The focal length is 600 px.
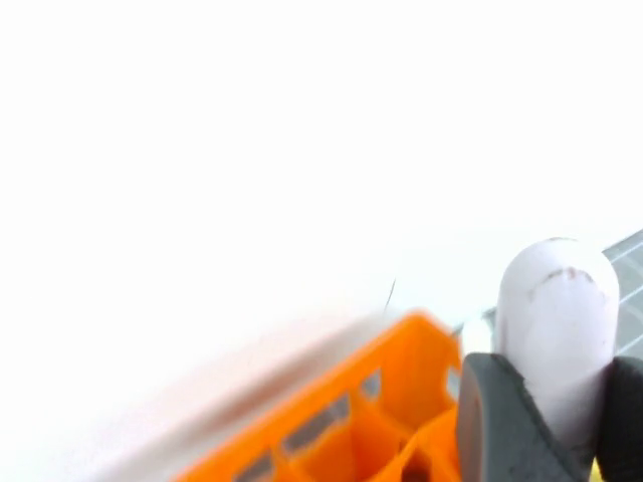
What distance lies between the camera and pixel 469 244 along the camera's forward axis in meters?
0.52

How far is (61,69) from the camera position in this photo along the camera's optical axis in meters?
0.30

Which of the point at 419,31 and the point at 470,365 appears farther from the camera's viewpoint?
the point at 419,31

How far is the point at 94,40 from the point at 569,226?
0.45 m

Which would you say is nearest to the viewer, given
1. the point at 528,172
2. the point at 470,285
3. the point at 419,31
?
the point at 419,31

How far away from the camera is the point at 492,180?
0.49 m

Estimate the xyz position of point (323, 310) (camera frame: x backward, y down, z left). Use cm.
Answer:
(-48.9, 4.9, -0.4)

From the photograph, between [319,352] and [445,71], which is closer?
[445,71]

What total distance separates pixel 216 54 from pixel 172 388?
0.26 metres

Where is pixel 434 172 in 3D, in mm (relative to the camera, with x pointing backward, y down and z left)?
(-457, -59, -87)

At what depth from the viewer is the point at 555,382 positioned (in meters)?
0.11

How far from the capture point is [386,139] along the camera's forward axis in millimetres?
419

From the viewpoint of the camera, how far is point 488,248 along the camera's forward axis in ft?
1.77

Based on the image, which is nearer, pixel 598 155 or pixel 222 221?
pixel 222 221

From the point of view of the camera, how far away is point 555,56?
446mm

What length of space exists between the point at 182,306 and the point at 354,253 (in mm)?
136

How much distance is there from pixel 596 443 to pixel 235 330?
1.196 ft

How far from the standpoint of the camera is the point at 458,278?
54.3 cm

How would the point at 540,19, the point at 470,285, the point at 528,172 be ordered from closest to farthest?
the point at 540,19, the point at 528,172, the point at 470,285

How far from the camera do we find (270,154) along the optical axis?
1.264 ft

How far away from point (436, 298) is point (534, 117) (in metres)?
0.17

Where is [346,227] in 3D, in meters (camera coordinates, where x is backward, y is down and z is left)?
(-0.450, -0.017, -0.021)

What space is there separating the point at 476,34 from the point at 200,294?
255 mm
